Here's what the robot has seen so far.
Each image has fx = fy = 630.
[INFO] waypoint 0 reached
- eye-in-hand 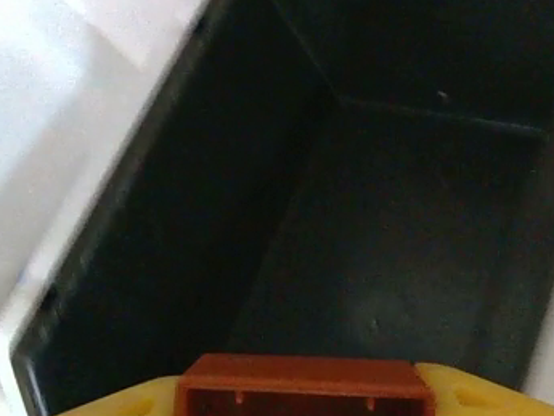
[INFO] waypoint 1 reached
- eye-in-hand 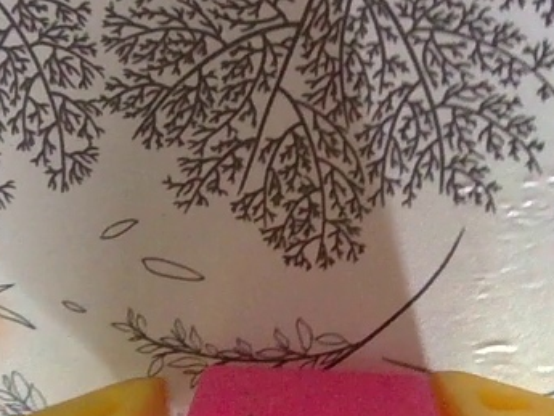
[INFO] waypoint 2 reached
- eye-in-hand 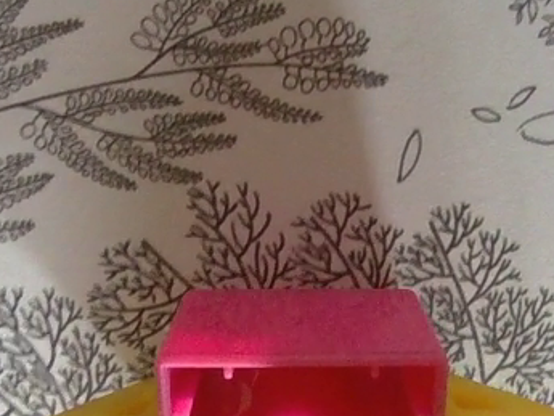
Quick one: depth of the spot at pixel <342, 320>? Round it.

It's 8 cm away.

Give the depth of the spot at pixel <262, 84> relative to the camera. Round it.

Maybe 8 cm.

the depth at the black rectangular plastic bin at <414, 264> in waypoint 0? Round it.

The camera is 21 cm from the black rectangular plastic bin at <414, 264> in waypoint 0.

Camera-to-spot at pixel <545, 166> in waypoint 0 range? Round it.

That's 12 cm.

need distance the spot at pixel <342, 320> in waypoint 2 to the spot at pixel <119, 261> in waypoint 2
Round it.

I get 3 cm.

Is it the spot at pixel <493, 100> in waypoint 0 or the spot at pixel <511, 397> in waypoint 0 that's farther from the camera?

The spot at pixel <493, 100> in waypoint 0, by depth.

